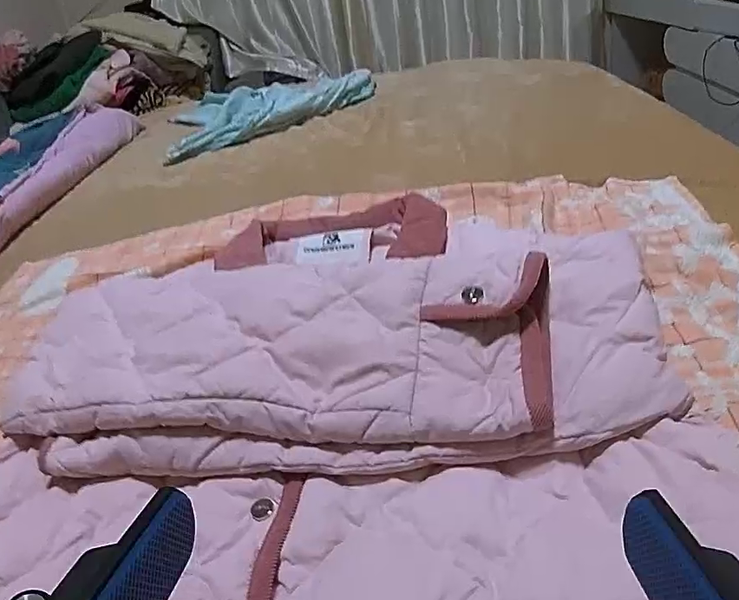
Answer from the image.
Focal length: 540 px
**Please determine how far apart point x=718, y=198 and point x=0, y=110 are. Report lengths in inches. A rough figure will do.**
94 in

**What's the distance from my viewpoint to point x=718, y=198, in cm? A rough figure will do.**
57 cm

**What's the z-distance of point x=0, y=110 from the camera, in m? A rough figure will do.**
1.71 m

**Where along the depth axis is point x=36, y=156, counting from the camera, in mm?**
1108 mm

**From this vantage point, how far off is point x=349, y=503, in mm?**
281 mm

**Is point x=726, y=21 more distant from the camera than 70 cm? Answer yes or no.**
yes

